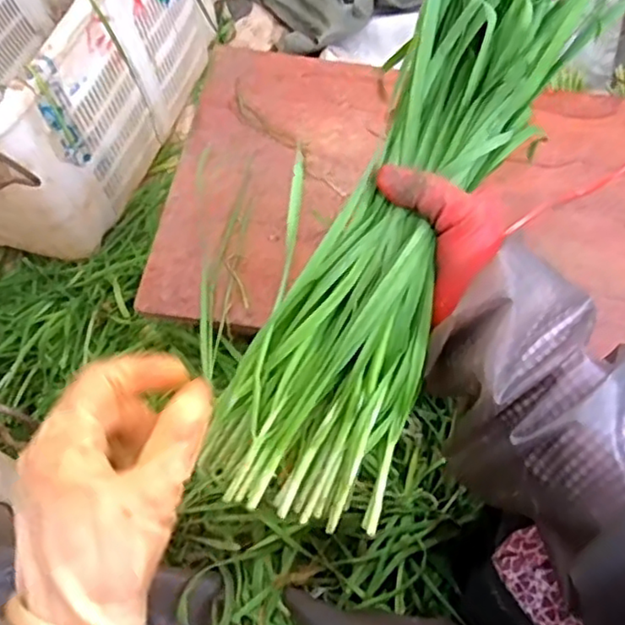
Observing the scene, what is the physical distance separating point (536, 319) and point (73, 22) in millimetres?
809

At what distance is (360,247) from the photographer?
385mm

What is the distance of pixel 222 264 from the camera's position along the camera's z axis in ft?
2.199

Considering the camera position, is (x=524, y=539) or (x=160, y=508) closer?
(x=160, y=508)

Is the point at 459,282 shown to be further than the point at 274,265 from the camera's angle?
No

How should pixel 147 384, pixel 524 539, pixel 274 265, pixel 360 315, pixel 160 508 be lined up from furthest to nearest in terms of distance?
pixel 274 265 → pixel 524 539 → pixel 360 315 → pixel 147 384 → pixel 160 508

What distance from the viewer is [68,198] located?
100.8cm

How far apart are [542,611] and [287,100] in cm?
61.1

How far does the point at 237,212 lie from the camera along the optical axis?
0.702 metres

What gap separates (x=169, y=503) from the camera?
300 millimetres

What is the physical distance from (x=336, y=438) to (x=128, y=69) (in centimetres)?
85.7

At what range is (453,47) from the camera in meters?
0.380

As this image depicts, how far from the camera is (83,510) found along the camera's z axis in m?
0.287

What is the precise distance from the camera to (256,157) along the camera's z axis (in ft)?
2.402

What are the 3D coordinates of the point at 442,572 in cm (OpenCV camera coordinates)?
(13.7, 27.3, 66.1)

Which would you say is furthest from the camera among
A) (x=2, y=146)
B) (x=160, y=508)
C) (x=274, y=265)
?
(x=2, y=146)

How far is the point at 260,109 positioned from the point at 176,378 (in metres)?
0.510

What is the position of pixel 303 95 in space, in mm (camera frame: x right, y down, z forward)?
(-9, -265, 791)

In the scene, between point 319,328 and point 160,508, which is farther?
point 319,328

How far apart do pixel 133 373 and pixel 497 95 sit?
0.846ft

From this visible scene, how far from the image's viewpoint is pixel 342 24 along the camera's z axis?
4.069 feet

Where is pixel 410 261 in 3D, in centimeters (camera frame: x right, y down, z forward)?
(5.8, -3.0, 37.4)

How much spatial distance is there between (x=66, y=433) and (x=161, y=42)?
39.59 inches
